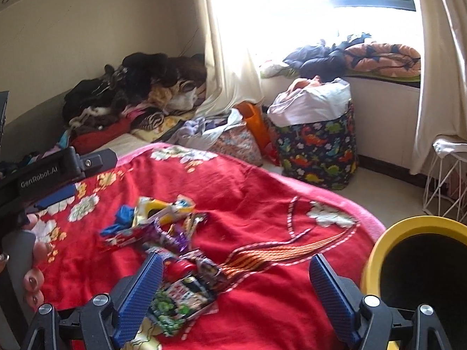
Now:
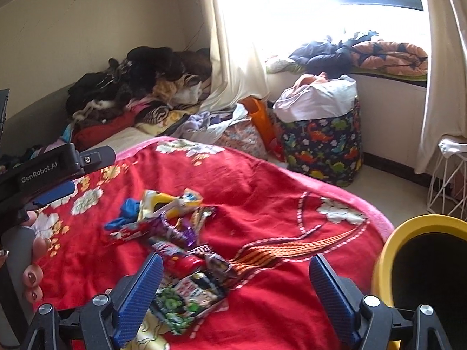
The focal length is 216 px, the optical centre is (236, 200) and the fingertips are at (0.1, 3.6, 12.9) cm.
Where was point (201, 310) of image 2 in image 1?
[192, 312]
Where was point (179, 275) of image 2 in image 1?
[171, 279]
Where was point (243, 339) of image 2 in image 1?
[233, 341]
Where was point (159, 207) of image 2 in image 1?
[152, 213]
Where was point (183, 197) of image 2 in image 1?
[176, 204]
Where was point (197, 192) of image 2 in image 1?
[189, 199]
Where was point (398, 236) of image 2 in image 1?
[388, 238]
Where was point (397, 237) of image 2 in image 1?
[387, 239]
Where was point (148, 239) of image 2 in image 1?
[141, 245]
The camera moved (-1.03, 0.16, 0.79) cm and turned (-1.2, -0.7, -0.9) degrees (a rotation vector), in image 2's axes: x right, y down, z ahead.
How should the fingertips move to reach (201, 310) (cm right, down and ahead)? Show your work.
In image 1: (192, 312)
Lens distortion: too large to triangulate
Depth by eye ≈ 18.9 cm
Right of the camera ≈ -3.4 cm
Down from the camera ≈ 10.8 cm
From the fingertips = (right, down, depth) - fingertips = (-3.4, 10.8, 18.9) - (0.1, 3.6, 12.9) = (-3.5, 7.2, 6.0) cm
Between the fingers? no
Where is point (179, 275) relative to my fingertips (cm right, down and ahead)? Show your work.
In image 1: (171, 279)
Lens distortion: small
Corrected for the turn = (171, 279) rotated by (1.2, 0.7, 0.9) degrees = (173, 273)
Shift in x = 173 - 179 = -6 px, too small to triangulate
Depth by eye ≈ 23.5 cm
Right of the camera ≈ -6.7 cm
Down from the camera ≈ 8.8 cm
From the fingertips = (right, down, depth) - fingertips = (-6.7, 8.8, 23.5) - (0.1, 3.6, 12.9) = (-6.8, 5.2, 10.6) cm
Between the fingers? no
